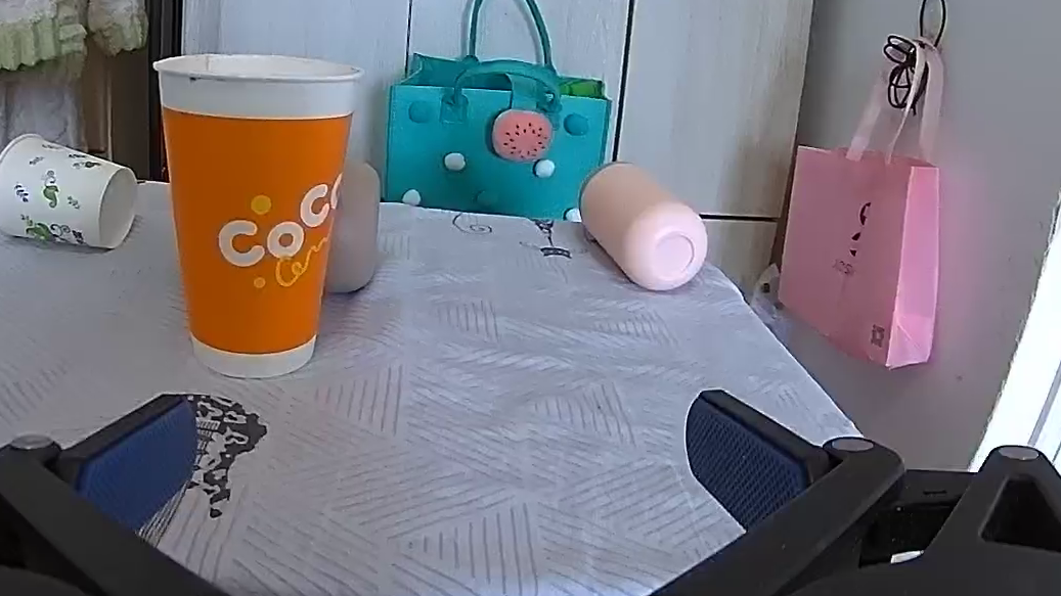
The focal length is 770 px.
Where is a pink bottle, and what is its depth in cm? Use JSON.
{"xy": [654, 237], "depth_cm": 45.9}
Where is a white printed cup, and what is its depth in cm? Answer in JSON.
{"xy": [51, 195], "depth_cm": 42.4}
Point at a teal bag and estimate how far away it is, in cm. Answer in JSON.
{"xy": [483, 136], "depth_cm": 100.0}
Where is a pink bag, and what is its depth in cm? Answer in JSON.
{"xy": [865, 214], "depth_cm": 94.2}
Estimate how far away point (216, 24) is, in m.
1.116
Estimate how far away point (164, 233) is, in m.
0.489
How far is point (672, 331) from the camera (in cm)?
42.3
